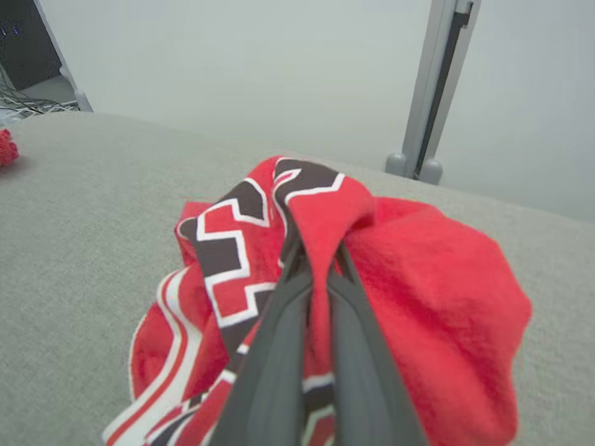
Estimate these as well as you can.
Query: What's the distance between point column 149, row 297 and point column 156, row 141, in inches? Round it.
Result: 10 in
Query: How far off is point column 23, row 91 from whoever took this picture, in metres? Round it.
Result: 1.67 m
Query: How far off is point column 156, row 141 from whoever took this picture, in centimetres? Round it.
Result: 40 cm
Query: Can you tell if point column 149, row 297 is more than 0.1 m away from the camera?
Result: yes
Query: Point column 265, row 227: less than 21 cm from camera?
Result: yes
